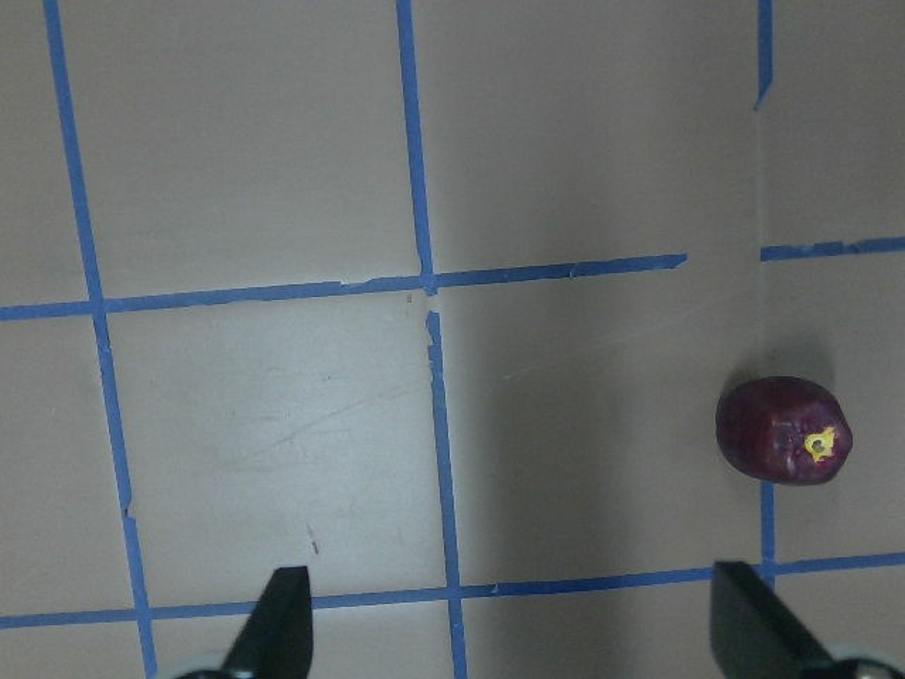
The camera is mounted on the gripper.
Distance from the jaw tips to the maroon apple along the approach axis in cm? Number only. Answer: 25.5
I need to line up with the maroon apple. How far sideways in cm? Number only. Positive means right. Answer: +19.6
